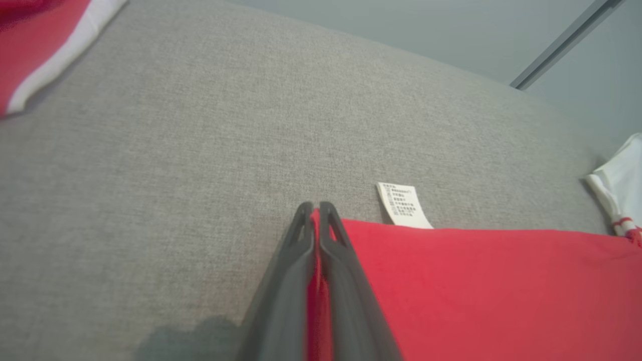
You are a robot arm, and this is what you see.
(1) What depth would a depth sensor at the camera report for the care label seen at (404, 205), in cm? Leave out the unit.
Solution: 14.3
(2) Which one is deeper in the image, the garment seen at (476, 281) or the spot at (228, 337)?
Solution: garment seen at (476, 281)
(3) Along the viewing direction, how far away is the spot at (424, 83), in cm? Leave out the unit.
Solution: 23.1
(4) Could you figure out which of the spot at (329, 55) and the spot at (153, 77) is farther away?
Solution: spot at (329, 55)
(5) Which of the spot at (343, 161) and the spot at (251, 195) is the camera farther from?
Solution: spot at (343, 161)
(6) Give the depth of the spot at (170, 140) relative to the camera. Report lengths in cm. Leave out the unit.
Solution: 12.3
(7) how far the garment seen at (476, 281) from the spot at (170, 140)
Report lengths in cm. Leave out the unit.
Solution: 17.5
